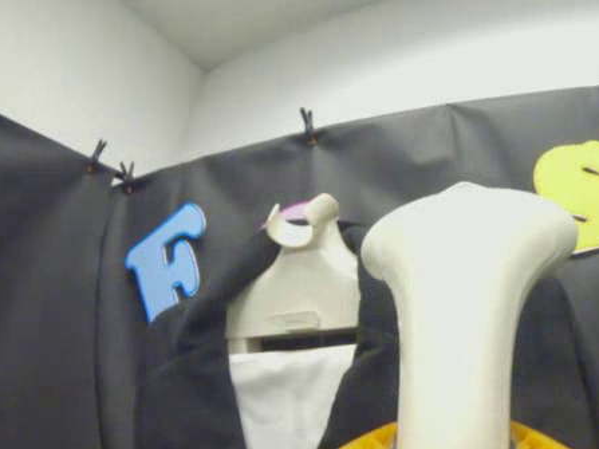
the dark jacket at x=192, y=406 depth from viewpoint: 0.303 m.
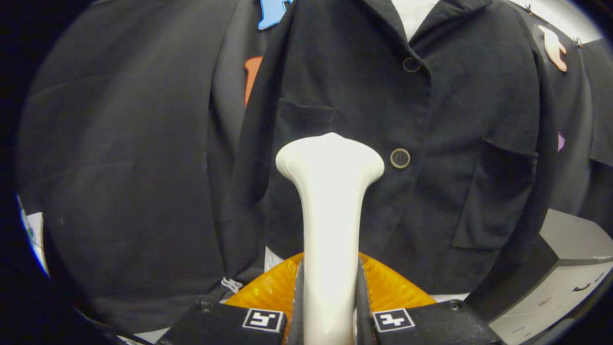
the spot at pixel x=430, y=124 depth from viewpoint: 0.192 m.
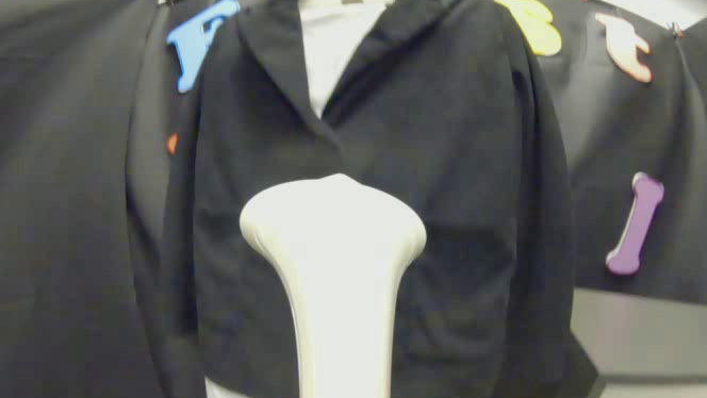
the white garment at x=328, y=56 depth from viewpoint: 0.355 m.
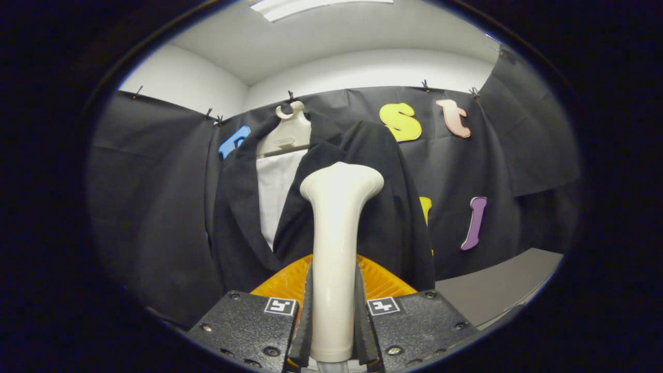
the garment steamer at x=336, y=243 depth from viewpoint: 0.120 m.
